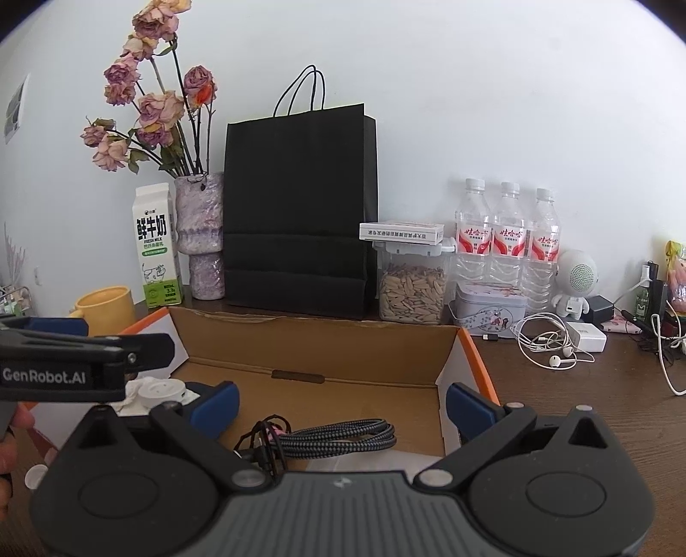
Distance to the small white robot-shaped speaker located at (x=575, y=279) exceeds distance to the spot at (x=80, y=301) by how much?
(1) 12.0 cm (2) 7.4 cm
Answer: 2
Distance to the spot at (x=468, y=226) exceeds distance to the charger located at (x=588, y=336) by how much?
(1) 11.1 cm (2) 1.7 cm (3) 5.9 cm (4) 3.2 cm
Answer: 1
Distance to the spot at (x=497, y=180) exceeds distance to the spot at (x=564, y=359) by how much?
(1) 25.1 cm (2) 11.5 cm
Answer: 2
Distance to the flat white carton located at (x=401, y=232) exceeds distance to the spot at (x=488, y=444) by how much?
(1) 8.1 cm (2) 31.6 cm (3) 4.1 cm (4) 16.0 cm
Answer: 2
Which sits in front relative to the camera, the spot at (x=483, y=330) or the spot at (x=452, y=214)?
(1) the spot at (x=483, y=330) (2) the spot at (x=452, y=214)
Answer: 1
